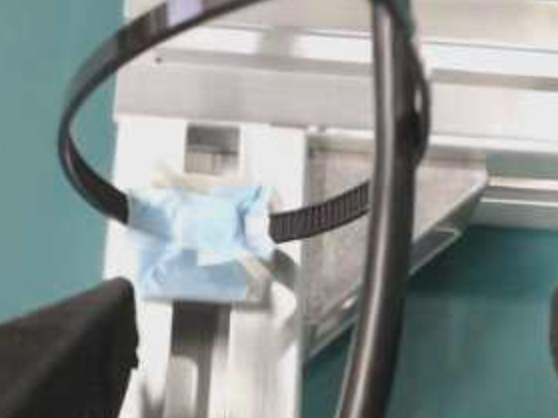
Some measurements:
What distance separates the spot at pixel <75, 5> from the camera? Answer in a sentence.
Relative to the camera, the spot at pixel <75, 5> sits at a depth of 237 mm.
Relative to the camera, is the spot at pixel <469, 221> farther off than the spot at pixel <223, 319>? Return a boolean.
true
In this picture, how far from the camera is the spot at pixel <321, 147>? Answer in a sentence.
By my estimate, the spot at pixel <321, 147> is 194 mm from the camera.
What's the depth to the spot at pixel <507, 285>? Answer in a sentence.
The spot at pixel <507, 285> is at a depth of 218 mm.
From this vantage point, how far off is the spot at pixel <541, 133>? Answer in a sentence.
The spot at pixel <541, 133> has a depth from the camera of 197 mm.
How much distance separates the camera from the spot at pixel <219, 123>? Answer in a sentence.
The range from the camera to the spot at pixel <219, 123> is 193 mm.
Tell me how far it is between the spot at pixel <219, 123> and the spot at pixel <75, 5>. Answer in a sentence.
A string stretched from the spot at pixel <219, 123> to the spot at pixel <75, 5> would measure 57 mm.
